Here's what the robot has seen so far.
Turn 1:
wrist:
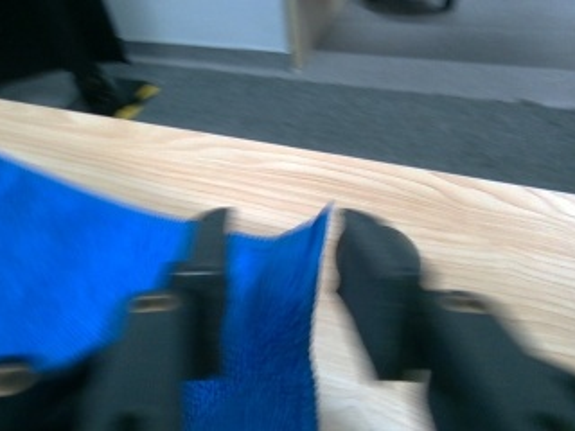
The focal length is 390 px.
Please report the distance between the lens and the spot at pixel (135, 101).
approx. 146 cm
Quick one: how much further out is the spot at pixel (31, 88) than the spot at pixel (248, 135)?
approx. 28 cm
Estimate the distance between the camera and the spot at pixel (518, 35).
approx. 142 cm
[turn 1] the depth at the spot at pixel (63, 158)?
approx. 36 cm
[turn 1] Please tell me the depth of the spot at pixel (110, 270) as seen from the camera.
approx. 27 cm
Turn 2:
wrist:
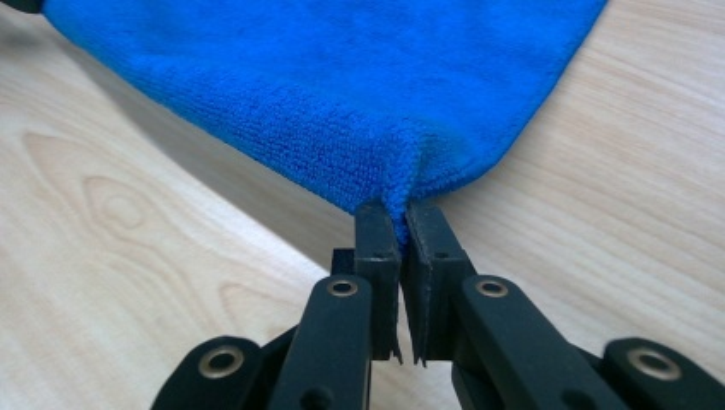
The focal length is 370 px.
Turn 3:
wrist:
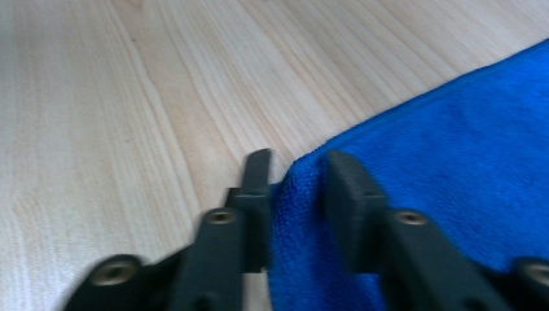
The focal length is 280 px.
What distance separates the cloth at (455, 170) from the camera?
approx. 12 cm
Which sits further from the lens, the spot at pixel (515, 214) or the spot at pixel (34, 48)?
the spot at pixel (34, 48)
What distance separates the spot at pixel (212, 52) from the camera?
approx. 15 cm
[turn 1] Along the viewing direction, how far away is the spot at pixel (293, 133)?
approx. 124 cm
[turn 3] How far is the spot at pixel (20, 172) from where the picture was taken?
approx. 12 cm
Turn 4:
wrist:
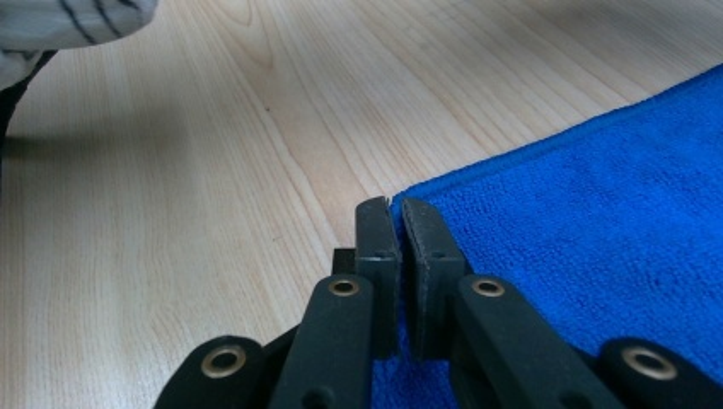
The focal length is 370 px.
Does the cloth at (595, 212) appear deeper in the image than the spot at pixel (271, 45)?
no
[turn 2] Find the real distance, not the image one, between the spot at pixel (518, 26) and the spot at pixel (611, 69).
approx. 5 cm
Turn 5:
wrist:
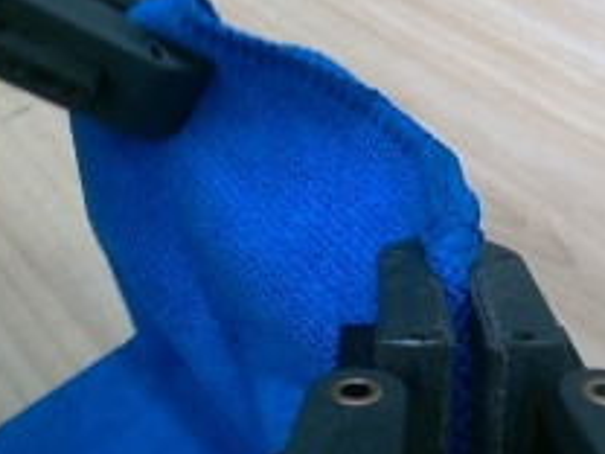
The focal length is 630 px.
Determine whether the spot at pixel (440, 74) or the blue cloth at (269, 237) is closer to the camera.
the blue cloth at (269, 237)
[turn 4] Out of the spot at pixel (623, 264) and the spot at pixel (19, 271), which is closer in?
the spot at pixel (623, 264)
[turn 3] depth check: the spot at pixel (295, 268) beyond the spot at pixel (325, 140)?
no
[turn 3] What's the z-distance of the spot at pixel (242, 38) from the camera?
approx. 16 cm
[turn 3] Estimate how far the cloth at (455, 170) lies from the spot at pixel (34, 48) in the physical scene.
approx. 22 cm
